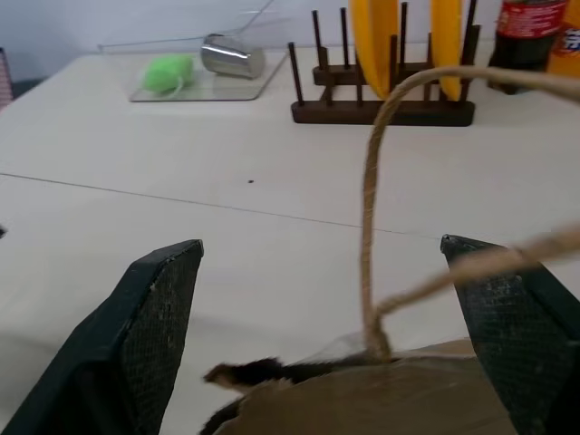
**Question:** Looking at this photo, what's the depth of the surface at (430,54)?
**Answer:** approx. 36.7 cm

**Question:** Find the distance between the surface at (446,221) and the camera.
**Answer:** approx. 30.4 cm

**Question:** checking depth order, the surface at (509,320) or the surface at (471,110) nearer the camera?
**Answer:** the surface at (509,320)

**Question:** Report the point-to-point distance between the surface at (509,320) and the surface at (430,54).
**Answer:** approx. 36.5 cm

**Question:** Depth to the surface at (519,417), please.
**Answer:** approx. 7.1 cm

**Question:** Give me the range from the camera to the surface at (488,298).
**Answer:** approx. 8.1 cm

